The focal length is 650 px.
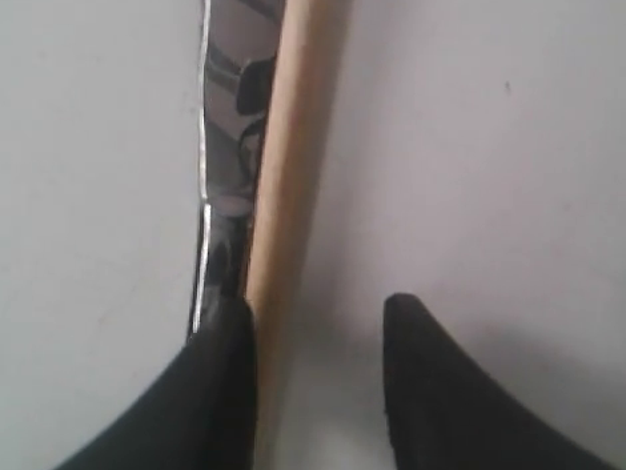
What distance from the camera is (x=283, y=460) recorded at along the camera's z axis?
136 millimetres

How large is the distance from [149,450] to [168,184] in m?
0.059

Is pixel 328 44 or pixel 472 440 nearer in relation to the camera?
pixel 472 440

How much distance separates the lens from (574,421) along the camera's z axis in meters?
0.133

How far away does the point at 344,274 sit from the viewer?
0.426 feet

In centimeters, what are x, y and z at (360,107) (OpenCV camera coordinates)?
(0.9, -2.5, 12.5)

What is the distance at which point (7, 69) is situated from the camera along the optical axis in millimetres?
126

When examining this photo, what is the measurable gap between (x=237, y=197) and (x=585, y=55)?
7.0 centimetres

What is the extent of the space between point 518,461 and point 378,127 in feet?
0.227

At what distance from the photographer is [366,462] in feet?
0.445

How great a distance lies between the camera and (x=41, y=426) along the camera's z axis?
0.138 meters

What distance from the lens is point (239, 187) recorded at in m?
0.126

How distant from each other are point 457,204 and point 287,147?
0.114 ft

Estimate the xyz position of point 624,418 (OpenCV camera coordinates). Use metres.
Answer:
(0.061, 0.036, 0.132)

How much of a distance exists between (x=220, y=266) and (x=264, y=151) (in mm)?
24

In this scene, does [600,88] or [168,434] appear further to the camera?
[600,88]

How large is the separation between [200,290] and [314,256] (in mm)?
24

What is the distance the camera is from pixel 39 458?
0.458 ft

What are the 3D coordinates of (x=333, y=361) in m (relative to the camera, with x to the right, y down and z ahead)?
(0.004, 0.025, 0.133)

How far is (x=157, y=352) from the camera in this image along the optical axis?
5.27 inches

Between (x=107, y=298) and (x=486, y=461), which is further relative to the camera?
(x=107, y=298)
